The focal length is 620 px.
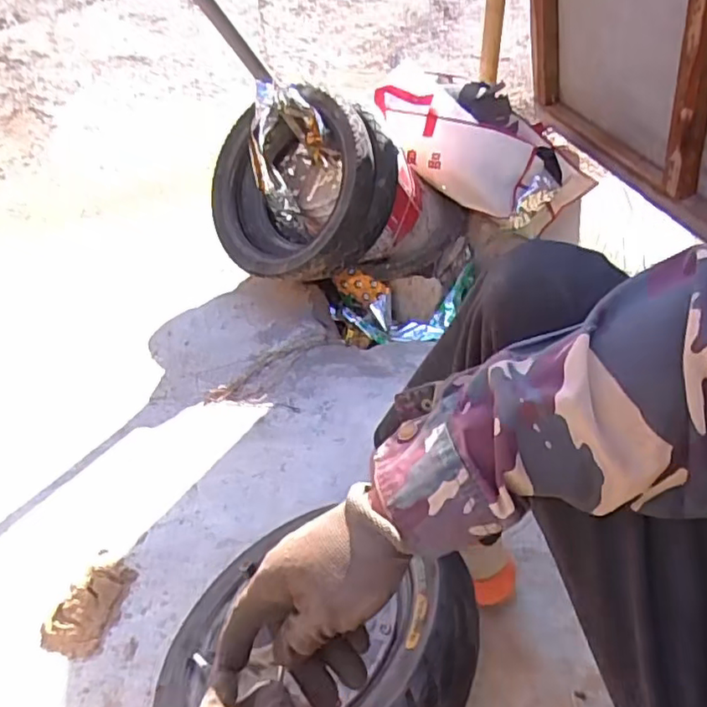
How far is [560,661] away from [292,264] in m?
0.839

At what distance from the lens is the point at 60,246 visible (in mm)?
1799

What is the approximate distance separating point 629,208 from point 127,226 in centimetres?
140.0

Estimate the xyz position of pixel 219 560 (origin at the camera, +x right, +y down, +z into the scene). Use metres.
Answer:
(-0.191, 0.296, 0.883)

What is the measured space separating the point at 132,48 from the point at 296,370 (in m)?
1.975

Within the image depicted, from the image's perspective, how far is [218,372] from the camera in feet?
3.965

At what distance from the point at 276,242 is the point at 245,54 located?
0.381 m

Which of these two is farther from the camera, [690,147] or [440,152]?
[440,152]

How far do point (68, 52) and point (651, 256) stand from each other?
2327 mm

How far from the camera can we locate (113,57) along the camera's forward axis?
2465 millimetres

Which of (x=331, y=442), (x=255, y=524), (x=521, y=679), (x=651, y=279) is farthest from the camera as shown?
(x=331, y=442)

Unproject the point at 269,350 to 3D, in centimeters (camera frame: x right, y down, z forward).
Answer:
(-17.0, -0.6, 124.5)

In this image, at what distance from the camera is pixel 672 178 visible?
128.6 cm

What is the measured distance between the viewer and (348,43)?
2.609m

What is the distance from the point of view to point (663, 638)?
0.393 metres

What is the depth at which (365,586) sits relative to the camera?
14.88 inches

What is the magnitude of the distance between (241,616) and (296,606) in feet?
0.163

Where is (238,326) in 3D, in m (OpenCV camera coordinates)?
(-0.246, -0.058, 1.318)

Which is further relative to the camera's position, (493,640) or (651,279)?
(493,640)

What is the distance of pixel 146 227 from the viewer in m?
1.849

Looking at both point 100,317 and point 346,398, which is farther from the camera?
point 100,317

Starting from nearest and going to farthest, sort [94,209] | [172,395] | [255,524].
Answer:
1. [255,524]
2. [172,395]
3. [94,209]

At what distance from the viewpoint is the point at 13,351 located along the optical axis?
163.8 cm
